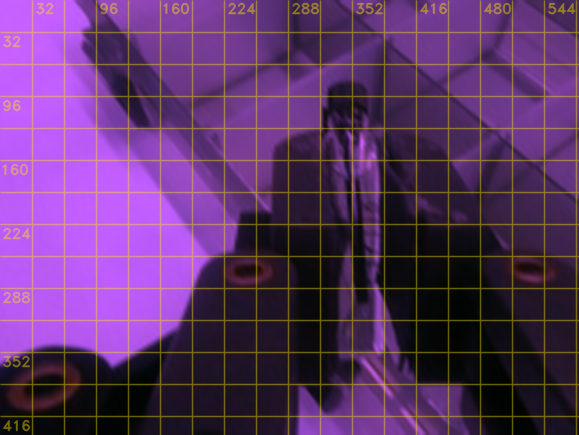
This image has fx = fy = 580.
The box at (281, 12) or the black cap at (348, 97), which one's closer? The black cap is closer.
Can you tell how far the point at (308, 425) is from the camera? The point at (308, 425) sits about 15.9 cm away.
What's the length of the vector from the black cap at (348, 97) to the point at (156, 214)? I'd say 10.2 cm.
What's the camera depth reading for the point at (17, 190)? Somewhere near 20.3 cm.
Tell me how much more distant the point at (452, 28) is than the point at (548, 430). Around 13.7 cm, I think.
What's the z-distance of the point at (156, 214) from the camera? Around 19.5 cm.
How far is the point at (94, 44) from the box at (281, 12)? approx 6.6 cm
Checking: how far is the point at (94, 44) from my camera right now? I'd estimate 18.8 cm.
